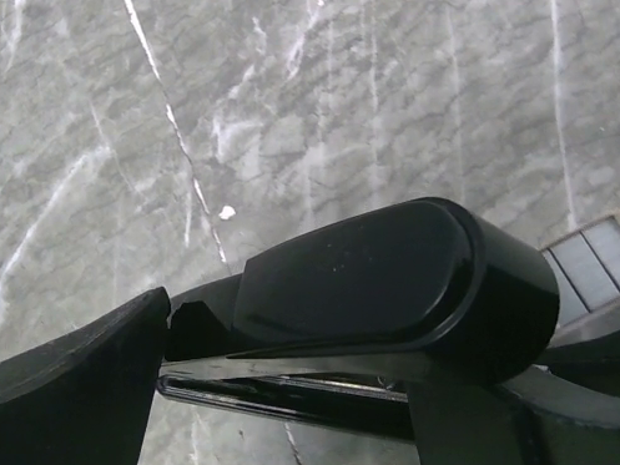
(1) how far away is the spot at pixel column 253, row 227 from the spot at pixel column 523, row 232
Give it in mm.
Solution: approximately 110 mm
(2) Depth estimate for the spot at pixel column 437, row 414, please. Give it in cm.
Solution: approximately 10.8 cm
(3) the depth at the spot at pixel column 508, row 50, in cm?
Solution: approximately 20.6 cm
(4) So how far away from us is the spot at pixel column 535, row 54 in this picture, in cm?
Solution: approximately 20.4 cm
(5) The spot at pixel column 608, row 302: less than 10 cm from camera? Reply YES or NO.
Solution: NO
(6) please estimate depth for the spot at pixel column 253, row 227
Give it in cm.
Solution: approximately 21.1 cm
